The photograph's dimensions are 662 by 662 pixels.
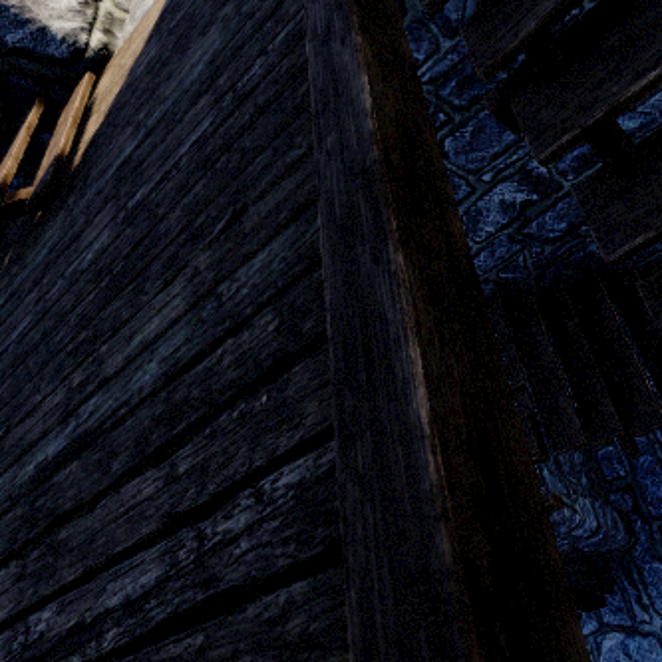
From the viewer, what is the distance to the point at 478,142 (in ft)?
18.3

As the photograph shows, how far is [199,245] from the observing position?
6.05ft

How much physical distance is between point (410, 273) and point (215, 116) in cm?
146

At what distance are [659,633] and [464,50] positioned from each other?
8.59 meters

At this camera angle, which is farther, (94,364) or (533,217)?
(533,217)

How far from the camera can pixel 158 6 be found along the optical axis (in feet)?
13.2

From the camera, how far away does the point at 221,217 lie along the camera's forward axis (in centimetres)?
180

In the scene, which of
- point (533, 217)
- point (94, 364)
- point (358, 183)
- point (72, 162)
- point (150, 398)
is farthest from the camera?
point (533, 217)

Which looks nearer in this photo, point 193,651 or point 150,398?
point 193,651

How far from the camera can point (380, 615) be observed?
81 cm

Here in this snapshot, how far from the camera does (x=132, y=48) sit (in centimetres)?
411

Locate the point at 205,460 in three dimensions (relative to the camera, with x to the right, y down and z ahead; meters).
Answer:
(-0.26, 0.25, 1.38)

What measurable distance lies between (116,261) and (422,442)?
1884 mm

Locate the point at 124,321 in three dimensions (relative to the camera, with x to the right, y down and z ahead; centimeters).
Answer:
(-67, -5, 210)

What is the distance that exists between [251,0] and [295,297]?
5.58 feet

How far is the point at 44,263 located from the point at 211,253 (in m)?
2.01

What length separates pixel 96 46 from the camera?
15.0ft

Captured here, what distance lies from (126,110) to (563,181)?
14.3ft

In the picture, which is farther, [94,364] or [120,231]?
[120,231]

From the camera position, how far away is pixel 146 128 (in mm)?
2897

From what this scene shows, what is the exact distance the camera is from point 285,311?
1.35 m

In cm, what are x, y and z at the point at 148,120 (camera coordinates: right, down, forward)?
(-88, -103, 293)

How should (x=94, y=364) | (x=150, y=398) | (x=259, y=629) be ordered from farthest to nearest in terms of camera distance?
(x=94, y=364) → (x=150, y=398) → (x=259, y=629)
